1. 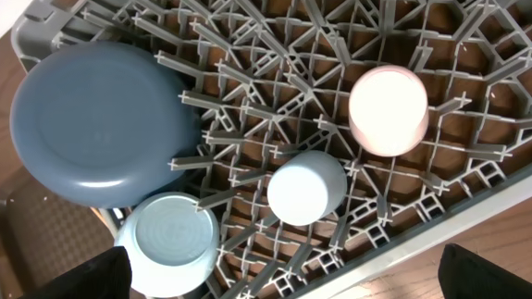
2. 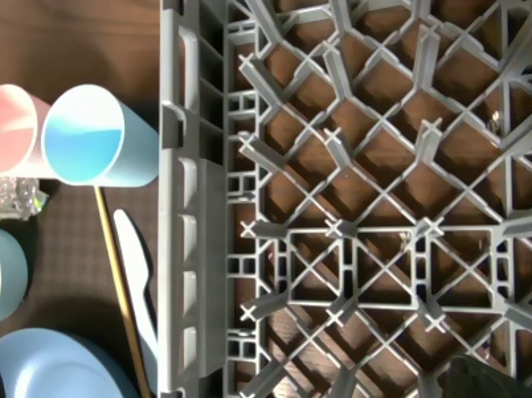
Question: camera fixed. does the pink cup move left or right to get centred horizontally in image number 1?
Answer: left

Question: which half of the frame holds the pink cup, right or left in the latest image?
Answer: left

